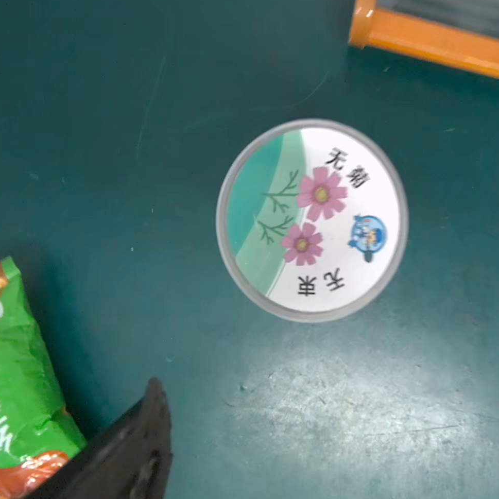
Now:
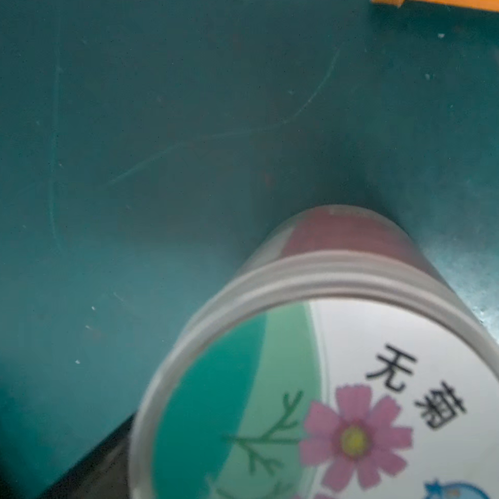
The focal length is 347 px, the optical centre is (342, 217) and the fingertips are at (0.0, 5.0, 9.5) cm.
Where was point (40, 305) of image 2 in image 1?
[115, 205]
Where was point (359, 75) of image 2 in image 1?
[339, 85]
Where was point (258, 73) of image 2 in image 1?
[281, 78]
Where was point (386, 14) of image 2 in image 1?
[356, 55]
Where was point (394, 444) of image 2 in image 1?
[339, 195]
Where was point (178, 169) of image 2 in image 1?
[224, 127]
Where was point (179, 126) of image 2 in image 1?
[229, 101]
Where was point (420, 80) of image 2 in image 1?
[373, 92]
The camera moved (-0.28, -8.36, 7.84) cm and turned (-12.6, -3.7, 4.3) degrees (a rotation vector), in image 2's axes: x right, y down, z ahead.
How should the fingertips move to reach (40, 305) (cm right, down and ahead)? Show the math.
Same point in image 1: (115, 205)
Lens distortion: small
Corrected for the turn = (115, 205) rotated by (12.6, 3.7, -4.3) degrees = (137, 145)
Shift in y = 145 - 305 = -160 px
Pixels from centre = 145 - 217 = -72 px
Depth = (focal length × move down - pixels from centre × move ahead) / shift = (347 × (-8.36) - (-72) × 7.84) / (-160) = (-2900.92 - (-564.48)) / (-160) = -2336.44 / (-160) = 14.6 cm
Right of the camera ≈ -12.7 cm
Down from the camera ≈ 3.5 cm
Offset = (right, down, depth) - fingertips = (-12.7, 3.5, 14.6) - (0.0, 5.0, 9.5) = (-12.7, -1.5, 5.1) cm
Between the fingers? no
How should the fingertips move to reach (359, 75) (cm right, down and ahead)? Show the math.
Same point in image 1: (339, 85)
Lens distortion: small, but non-square pixels can throw off triangulation
Estimated depth ≈ 13.8 cm
Right of the camera ≈ 0.7 cm
Down from the camera ≈ -5.3 cm
Offset = (right, down, depth) - fingertips = (0.7, -5.3, 13.8) - (0.0, 5.0, 9.5) = (0.7, -10.3, 4.3) cm
Between the fingers? no
